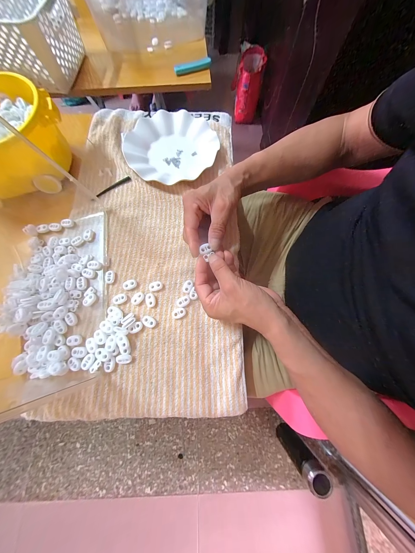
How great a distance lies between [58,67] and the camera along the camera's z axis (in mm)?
389

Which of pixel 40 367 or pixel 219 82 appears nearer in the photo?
pixel 40 367

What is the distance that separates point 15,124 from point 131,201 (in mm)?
211

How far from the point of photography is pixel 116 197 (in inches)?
13.61

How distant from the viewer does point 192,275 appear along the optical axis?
0.306m

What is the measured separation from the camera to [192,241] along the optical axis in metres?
0.258

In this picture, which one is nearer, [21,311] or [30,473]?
[21,311]

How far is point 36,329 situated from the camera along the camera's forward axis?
26.5cm

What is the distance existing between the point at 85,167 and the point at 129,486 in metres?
1.004

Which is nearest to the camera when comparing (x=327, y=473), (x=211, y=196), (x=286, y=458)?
(x=211, y=196)

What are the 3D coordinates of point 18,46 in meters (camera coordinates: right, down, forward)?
(-0.372, -0.452, 0.348)

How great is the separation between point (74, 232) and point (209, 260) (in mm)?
265

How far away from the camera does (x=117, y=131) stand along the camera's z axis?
14.96 inches

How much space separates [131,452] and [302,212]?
966mm

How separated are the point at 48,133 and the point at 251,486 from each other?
110.2cm

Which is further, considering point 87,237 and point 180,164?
point 180,164

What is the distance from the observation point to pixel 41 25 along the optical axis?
34.2cm

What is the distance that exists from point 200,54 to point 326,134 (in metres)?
0.500

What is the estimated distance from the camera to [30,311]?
27.2 centimetres

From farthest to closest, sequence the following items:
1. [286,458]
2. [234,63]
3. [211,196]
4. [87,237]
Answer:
1. [234,63]
2. [286,458]
3. [87,237]
4. [211,196]

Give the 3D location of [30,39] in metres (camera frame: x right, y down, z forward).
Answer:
(-0.339, -0.452, 0.338)

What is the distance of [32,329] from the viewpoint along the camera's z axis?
0.266 meters

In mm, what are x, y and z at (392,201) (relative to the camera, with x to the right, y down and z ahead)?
(292, -119, 280)
